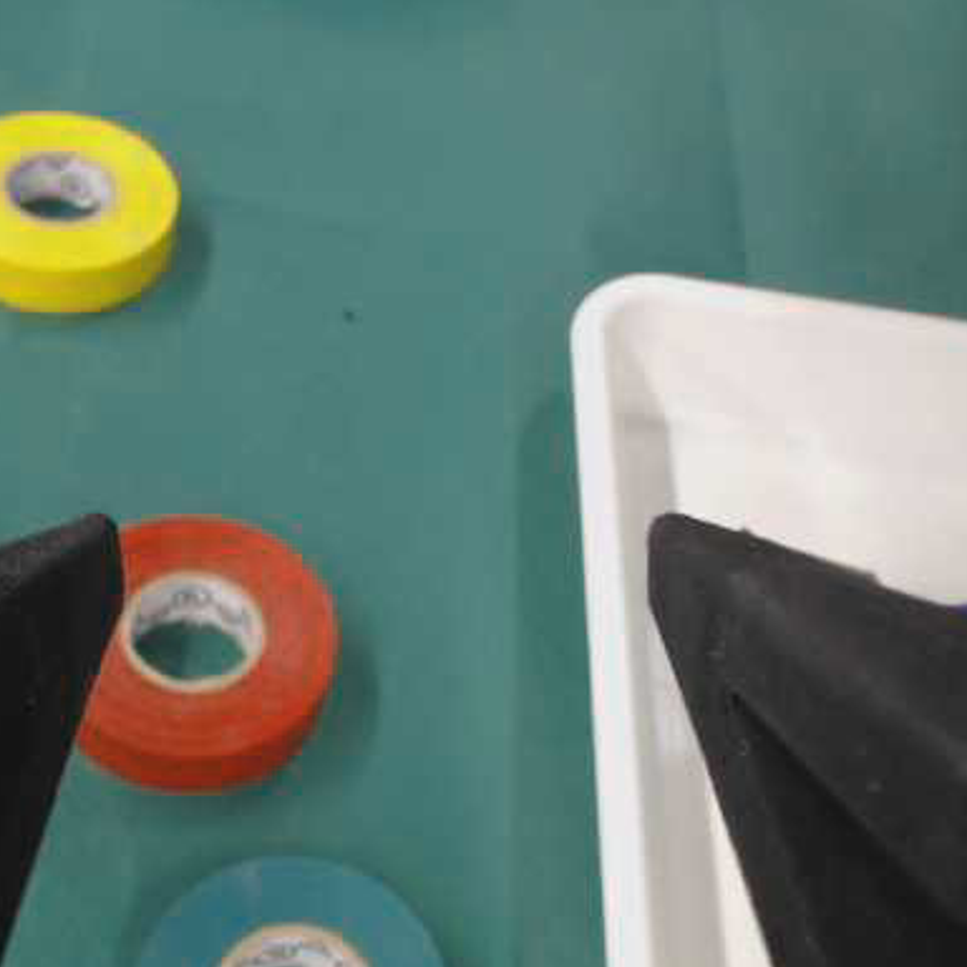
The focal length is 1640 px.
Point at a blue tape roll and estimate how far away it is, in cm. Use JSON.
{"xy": [268, 915], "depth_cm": 36.0}
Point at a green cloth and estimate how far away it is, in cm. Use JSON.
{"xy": [436, 119], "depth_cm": 56.4}
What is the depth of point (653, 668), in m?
0.43
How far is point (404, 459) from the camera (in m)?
0.47
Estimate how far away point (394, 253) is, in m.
0.52
